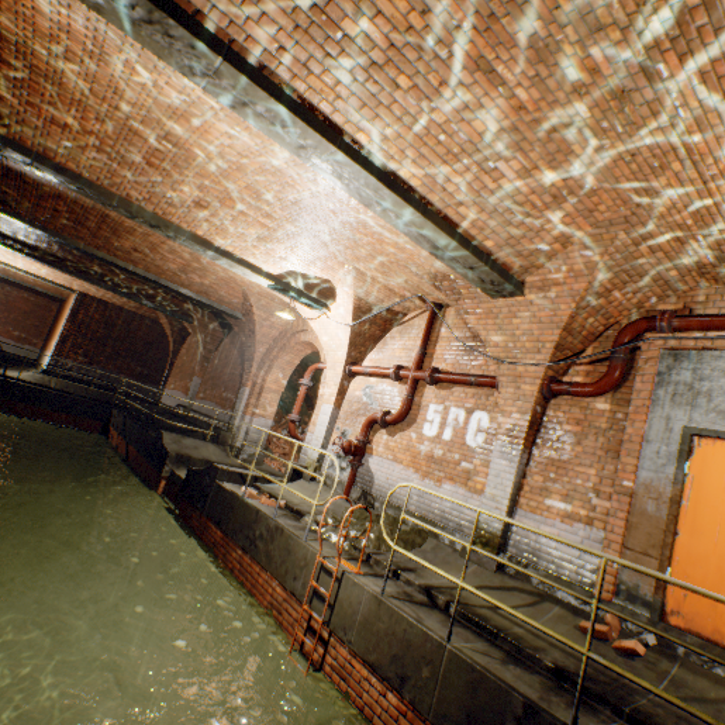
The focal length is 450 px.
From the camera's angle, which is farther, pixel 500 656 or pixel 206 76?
pixel 500 656

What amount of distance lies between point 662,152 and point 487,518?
5.11m

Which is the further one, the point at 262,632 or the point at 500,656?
the point at 262,632

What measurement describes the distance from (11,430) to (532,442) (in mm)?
18911

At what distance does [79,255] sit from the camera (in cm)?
1450

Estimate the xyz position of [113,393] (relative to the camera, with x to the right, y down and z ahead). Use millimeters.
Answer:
(-10708, 1323, 18997)

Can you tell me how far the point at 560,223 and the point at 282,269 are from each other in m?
5.65

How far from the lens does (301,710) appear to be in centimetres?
554

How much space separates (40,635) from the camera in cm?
1054

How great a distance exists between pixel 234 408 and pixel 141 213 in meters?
8.13

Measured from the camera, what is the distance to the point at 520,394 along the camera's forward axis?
23.1 ft

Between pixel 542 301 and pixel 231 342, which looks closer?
pixel 542 301

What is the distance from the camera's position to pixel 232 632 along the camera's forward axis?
23.5ft

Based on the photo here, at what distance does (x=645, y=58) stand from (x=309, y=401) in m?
18.8

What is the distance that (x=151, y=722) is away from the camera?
26.3 feet

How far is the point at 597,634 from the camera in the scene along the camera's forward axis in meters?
5.05

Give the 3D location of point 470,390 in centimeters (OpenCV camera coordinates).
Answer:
(192, 50, 812)

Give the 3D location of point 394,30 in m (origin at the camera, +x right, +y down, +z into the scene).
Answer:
(0.24, -2.57, 3.49)

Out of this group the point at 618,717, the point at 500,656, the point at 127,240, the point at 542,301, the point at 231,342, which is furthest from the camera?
the point at 231,342

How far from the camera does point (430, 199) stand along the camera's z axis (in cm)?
519

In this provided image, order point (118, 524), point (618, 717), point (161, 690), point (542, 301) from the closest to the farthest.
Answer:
1. point (618, 717)
2. point (542, 301)
3. point (161, 690)
4. point (118, 524)

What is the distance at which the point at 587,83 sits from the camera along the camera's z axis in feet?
11.8

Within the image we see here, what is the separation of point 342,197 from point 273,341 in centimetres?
908
